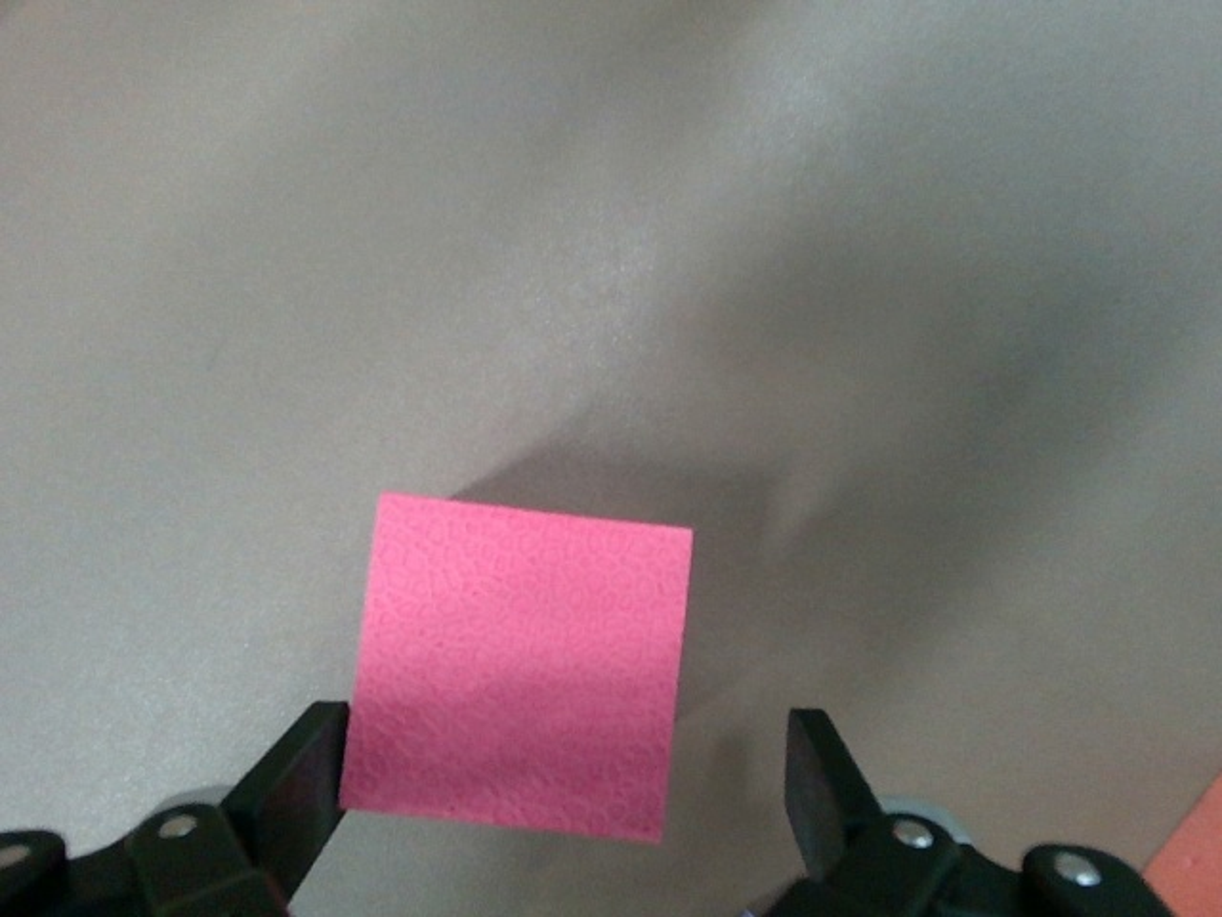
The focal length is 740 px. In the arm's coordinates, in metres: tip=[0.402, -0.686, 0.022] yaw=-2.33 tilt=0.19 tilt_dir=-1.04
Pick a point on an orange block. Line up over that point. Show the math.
Orange block: at (1186, 870)
Where the gripper would land: (570, 746)
Offset right in the picture ≈ 0.158 m
Offset up in the picture ≈ -0.043 m
Picture right, in the arm's axes = (cos(yaw), sin(yaw)) = (cos(-2.33), sin(-2.33)) = (-0.688, -0.725)
Picture up, in the arm's axes = (-sin(yaw), cos(yaw)) = (0.725, -0.688)
Move = offset right × picture right + offset up × picture up = 0.158 × (-0.688, -0.725) + (-0.043) × (0.725, -0.688) = (-0.140, -0.085) m
Target = tip + move = (0.402, -0.686) + (-0.140, -0.085) = (0.262, -0.771) m
Length of the move = √((-0.140)² + (-0.085)²) = 0.164 m
Lined up before the move (within 0.02 m)? 0.164 ≥ 0.02, so no
